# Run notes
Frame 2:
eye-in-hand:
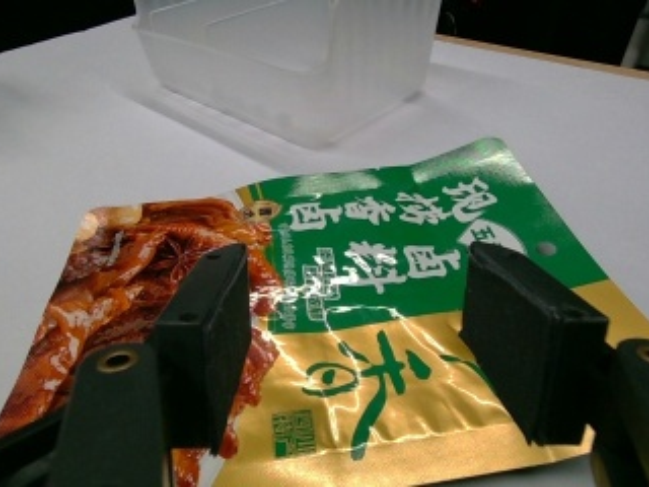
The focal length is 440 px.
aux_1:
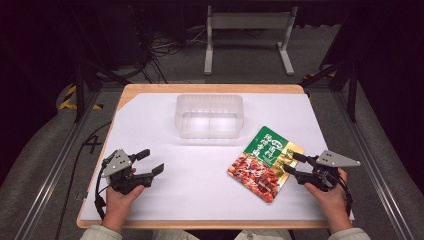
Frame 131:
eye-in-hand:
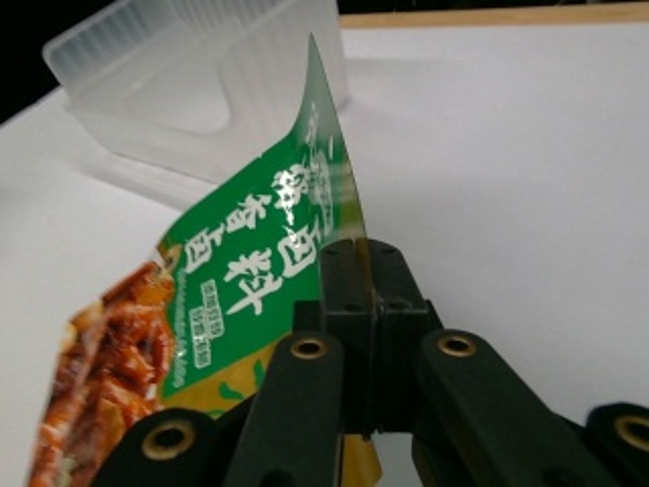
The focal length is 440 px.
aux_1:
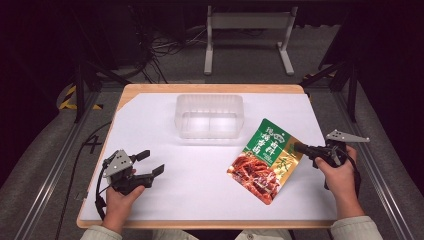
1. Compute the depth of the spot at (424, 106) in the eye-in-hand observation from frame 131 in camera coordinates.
Close to 0.312 m.
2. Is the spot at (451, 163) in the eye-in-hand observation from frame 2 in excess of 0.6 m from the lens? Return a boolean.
False
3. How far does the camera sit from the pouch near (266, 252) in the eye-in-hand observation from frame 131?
0.174 m, roughly.
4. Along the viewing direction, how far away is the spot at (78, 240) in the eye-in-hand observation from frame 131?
Depth: 0.326 m.
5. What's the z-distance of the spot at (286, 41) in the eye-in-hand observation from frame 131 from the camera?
Somewhere near 0.265 m.
